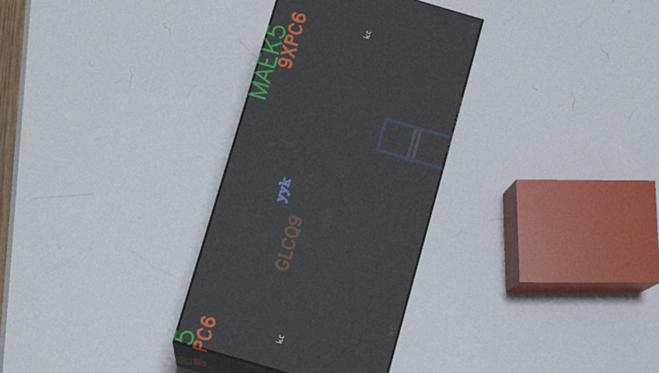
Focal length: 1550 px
Prompt: Is pixel (381, 144) at a shallower depth than pixel (231, 99)?
Response: yes

Prompt: Please report the distance between the lens and the block at (580, 235). [cm] No need to be exact. Say it as you would aloud.
Response: fifty-two centimetres

Prompt: how about pixel (444, 33), is it farther than 30 centimetres from the camera
Response: yes

Prompt: Please estimate how far pixel (381, 144) lies from the block at (580, 235). [cm] No need to be exact. Say it as you would aloud.
Response: nine centimetres

Prompt: Which lies at a shorter distance from the camera: pixel (22, 263) or pixel (291, 355)?
Response: pixel (291, 355)

Prompt: Camera distance of pixel (643, 187) in cm? No need to be exact. Say it as you would aloud.
Response: fifty-three centimetres

